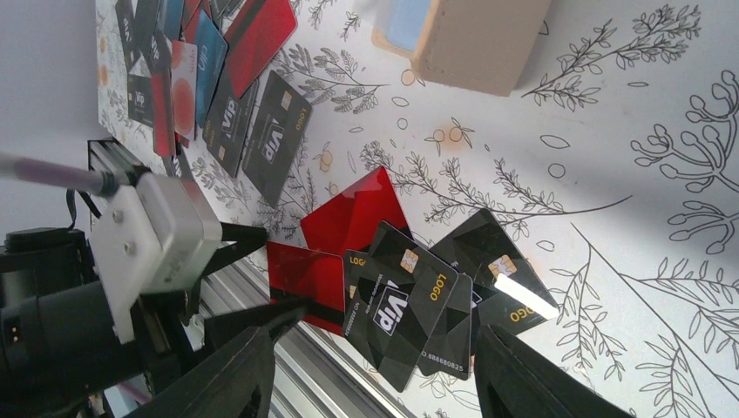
The glossy red VIP card at (340, 226): how far in front of the fingers, along the direction the hand points? Answer in a sentence. -> Ignoring sideways offset, the glossy red VIP card at (340, 226) is ahead of the fingertips along the approach axis by 13.4 centimeters.
Give the horizontal offset in the image from the fingertips to the glossy red VIP card at (340, 226). Answer in a sentence. -> To line the gripper up with the glossy red VIP card at (340, 226), it needs to move 2.5 centimeters left.
